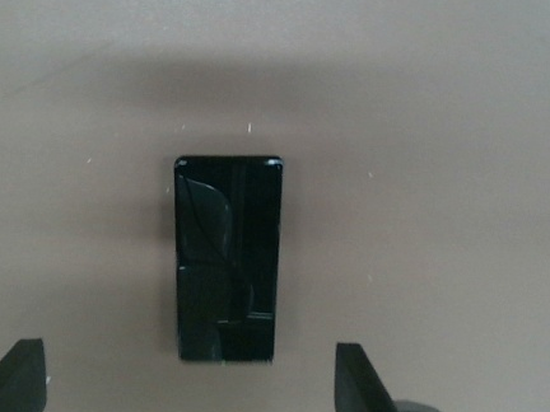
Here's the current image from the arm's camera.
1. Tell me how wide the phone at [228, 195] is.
The width across the phone at [228, 195] works out to 7.0 cm.
